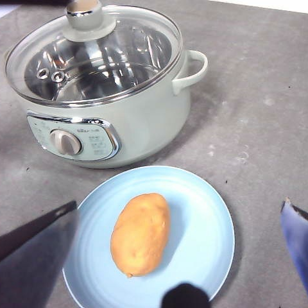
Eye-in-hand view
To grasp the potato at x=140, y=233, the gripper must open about 2.4 inches.
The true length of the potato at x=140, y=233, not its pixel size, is 3.7 inches.
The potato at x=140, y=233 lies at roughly 12.0 inches from the camera.
